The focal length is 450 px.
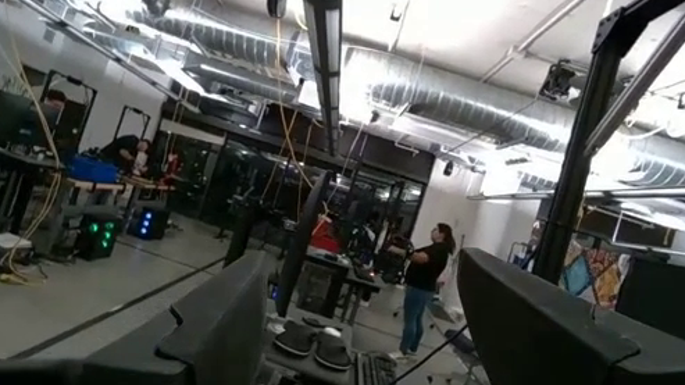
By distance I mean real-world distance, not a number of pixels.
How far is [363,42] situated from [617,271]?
324.7cm

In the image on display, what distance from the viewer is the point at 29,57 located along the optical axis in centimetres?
536.0

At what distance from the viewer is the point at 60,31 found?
18.101 feet

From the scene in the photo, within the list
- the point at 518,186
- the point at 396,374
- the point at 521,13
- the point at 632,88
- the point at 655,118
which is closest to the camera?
the point at 632,88

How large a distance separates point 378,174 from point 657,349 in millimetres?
5985

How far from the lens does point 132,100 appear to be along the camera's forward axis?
5.90 m

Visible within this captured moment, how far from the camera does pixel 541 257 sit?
786mm

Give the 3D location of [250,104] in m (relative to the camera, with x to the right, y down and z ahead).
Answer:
(-1.301, -1.238, 6.290)

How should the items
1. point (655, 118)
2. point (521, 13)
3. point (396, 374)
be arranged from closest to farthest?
point (396, 374)
point (521, 13)
point (655, 118)

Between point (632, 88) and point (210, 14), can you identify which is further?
point (210, 14)

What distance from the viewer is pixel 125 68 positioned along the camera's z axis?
583.7cm

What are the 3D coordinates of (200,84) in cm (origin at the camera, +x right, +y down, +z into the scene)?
(-198.5, -151.6, 617.3)

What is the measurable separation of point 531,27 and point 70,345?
4141 millimetres

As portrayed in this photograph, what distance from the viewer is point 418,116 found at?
217.45 inches

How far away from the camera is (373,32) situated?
459.6cm

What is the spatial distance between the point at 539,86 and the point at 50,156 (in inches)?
194.74

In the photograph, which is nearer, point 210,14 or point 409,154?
point 210,14

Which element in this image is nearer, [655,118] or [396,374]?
[396,374]

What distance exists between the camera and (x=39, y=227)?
4374 mm

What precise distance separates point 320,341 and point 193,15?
4516mm

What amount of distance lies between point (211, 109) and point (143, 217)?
176.4 centimetres

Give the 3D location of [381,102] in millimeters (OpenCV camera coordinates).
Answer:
(430, -1014, 5067)

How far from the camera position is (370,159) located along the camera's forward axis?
609.3cm
